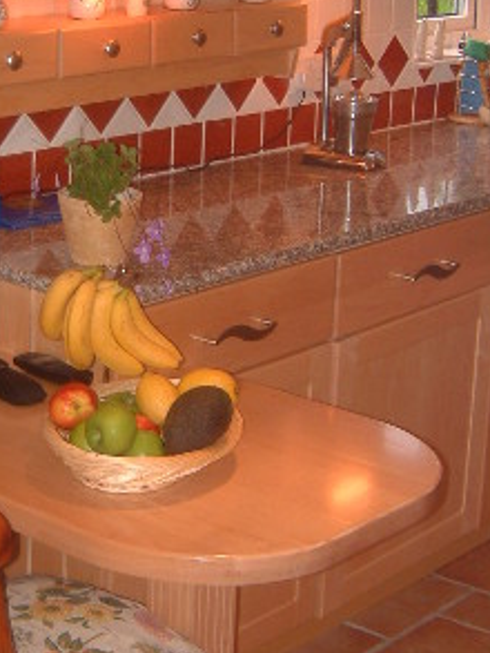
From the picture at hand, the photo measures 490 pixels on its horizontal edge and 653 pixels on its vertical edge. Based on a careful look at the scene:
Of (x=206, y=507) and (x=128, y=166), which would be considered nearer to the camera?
(x=206, y=507)

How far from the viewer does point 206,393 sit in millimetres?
2340

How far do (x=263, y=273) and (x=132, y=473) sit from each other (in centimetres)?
102

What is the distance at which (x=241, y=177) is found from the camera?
12.8 ft

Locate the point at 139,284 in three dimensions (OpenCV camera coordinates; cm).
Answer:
(-20, -8, 303)

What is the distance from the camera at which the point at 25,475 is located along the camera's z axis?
7.91 ft

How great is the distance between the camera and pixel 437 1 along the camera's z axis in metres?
4.81

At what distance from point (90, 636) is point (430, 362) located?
60.6 inches

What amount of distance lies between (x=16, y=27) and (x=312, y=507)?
140 centimetres

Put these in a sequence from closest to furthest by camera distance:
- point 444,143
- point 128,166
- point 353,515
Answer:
1. point 353,515
2. point 128,166
3. point 444,143

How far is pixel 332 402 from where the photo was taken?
3.51 metres

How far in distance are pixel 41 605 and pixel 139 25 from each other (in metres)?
1.43

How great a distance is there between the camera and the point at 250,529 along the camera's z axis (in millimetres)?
2245

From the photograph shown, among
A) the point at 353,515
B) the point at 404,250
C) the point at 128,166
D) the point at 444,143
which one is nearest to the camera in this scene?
the point at 353,515

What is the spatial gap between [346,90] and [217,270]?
1372mm

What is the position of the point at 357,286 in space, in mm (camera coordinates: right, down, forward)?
(240, -86, 3494)

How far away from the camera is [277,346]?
10.9 ft

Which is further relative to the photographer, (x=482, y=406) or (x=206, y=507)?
(x=482, y=406)

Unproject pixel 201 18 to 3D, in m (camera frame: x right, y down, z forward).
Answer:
(-0.10, -0.69, 3.63)

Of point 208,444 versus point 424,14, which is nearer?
point 208,444

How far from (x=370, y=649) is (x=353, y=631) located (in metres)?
0.09

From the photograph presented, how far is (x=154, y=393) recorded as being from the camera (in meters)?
2.39

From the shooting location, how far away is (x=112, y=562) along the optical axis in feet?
7.18
